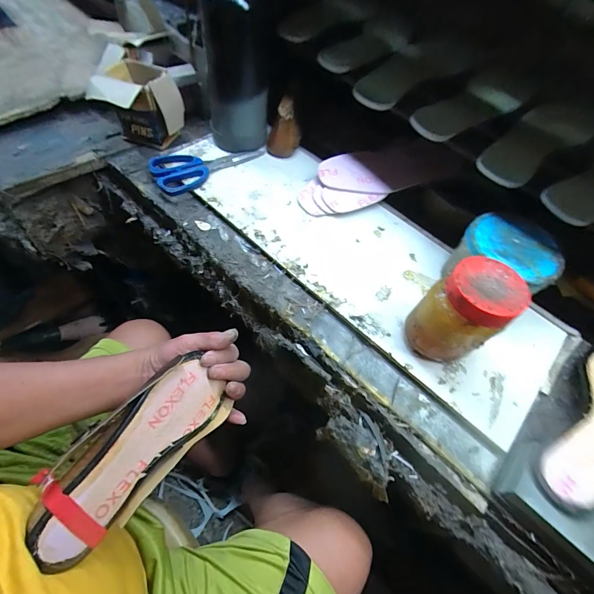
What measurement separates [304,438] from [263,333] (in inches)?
23.56

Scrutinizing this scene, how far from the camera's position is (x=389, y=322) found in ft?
1.35

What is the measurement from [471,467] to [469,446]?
0.071 ft

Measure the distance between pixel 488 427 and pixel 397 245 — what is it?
0.840 feet

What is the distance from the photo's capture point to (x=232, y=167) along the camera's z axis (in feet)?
1.74

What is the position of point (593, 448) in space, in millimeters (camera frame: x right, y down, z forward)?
(286, 146, 317)

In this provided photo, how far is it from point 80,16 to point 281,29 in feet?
1.58

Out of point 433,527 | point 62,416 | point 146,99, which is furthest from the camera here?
point 433,527

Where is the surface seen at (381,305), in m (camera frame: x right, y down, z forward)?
(0.108, 0.011, 0.422)

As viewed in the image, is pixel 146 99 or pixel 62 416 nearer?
pixel 62 416

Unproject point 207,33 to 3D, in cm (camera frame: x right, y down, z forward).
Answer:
(-12.8, -37.7, 47.3)

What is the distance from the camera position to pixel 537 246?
0.40m

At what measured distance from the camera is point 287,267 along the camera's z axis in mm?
438

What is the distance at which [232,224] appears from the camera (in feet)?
1.54

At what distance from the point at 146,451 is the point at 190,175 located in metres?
0.38

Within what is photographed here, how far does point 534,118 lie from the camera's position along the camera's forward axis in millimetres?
451

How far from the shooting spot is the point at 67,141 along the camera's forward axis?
0.54 metres

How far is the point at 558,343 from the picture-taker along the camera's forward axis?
1.387 ft

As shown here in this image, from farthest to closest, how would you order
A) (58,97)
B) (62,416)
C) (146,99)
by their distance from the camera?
(58,97)
(146,99)
(62,416)

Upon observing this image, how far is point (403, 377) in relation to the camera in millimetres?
385

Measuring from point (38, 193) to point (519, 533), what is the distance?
28.93 inches

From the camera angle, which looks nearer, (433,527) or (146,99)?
(146,99)

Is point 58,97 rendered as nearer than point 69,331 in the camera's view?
Yes
